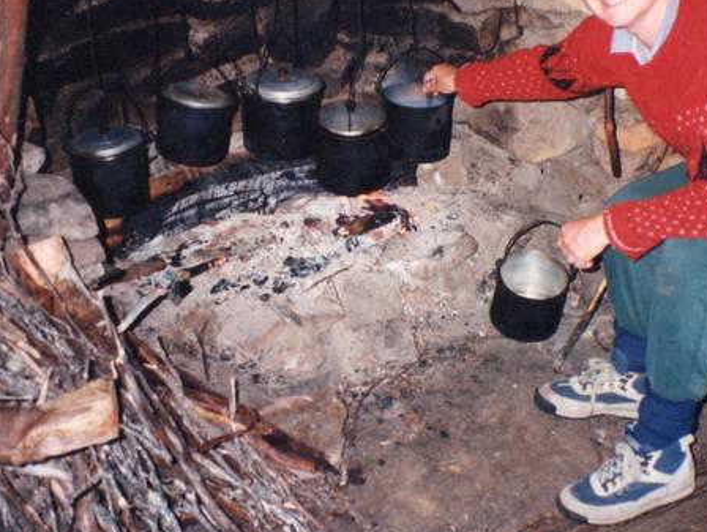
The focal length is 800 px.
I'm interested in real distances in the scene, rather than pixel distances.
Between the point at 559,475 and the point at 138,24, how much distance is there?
237 cm

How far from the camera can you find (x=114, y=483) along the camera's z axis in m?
2.26

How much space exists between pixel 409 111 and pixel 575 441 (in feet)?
4.76

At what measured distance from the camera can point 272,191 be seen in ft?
11.8

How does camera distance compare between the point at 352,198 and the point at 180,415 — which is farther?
the point at 352,198

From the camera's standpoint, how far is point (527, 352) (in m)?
3.41

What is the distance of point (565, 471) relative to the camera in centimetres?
287

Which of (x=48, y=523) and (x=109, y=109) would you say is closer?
(x=48, y=523)

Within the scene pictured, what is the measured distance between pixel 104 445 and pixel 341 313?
4.37ft

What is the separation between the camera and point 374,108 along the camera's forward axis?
3.24 m

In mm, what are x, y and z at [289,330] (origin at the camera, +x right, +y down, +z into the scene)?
(-256, 261, 3284)

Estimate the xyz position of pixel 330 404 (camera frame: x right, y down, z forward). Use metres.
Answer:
(-0.08, 0.53, 3.08)

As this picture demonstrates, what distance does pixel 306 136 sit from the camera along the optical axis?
3.23m

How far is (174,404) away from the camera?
262 cm

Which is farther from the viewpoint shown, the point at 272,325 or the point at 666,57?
the point at 272,325

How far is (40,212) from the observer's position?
2.59 m

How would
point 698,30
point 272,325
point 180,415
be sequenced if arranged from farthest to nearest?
point 272,325 → point 180,415 → point 698,30

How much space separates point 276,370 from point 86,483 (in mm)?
1113

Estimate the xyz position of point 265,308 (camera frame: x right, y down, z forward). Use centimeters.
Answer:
(-36, 17, 333)

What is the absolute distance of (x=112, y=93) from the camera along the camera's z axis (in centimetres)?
331

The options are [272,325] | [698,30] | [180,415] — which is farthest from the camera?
[272,325]

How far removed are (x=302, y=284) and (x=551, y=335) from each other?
3.49 ft

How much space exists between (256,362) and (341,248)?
607mm
